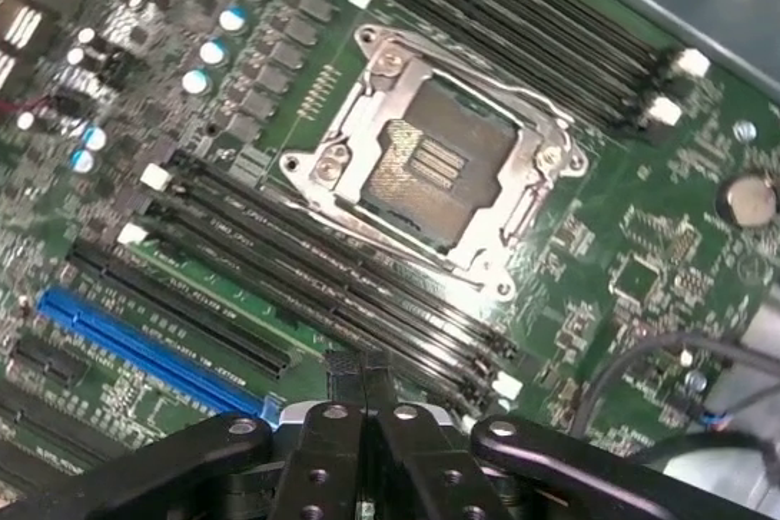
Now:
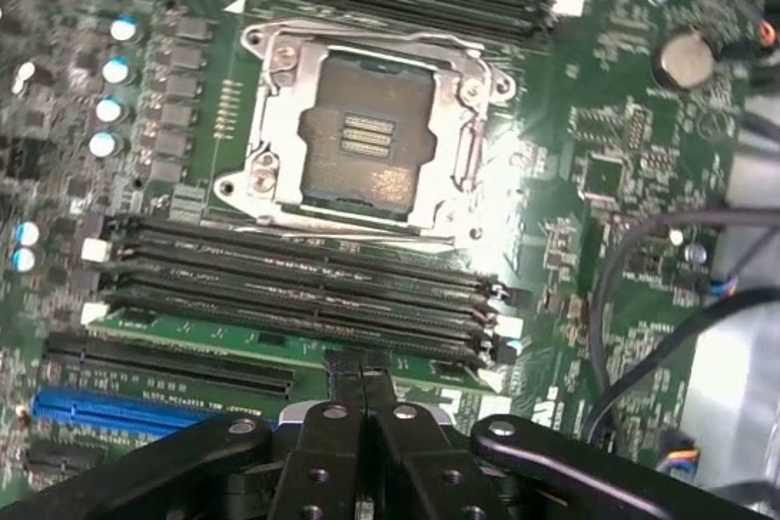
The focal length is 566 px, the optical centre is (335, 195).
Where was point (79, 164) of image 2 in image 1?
[164, 92]
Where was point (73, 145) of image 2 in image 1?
[165, 73]
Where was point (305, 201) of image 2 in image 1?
[360, 202]
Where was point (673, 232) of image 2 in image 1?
[685, 353]
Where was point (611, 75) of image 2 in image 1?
[677, 189]
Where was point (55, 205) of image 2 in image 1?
[127, 122]
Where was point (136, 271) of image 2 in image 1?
[180, 210]
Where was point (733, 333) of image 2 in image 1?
[699, 467]
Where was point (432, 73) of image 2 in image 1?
[518, 128]
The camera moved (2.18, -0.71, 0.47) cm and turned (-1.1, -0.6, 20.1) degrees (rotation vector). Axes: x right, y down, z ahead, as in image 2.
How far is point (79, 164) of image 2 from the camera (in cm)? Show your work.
Match in image 1: (164, 92)
Lens distortion: small
Corrected for the turn = (164, 92) rotated by (1.1, 0.6, -20.1) degrees = (143, 145)
Shift in x = 143 - 79 = 64 px
Pixels from centre = 143 - 335 = -192 px
Depth = (focal length * move right - pixels from centre * move ahead) / shift = (566 * 2.18 - (-192) * 0.47) / 64 = (1233.88 - (-90.24)) / 64 = 1324.12 / 64 = 20.7 cm
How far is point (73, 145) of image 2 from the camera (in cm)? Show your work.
Match in image 1: (165, 73)
Lens distortion: small
Corrected for the turn = (165, 73) rotated by (1.1, 0.6, -20.1) degrees = (137, 127)
Shift in x = 137 - 73 = 64 px
Pixels from centre = 137 - 335 = -198 px
Depth = (focal length * move right - pixels from centre * move ahead) / shift = (566 * 2.18 - (-198) * 0.47) / 64 = (1233.88 - (-93.06)) / 64 = 1326.94 / 64 = 20.7 cm
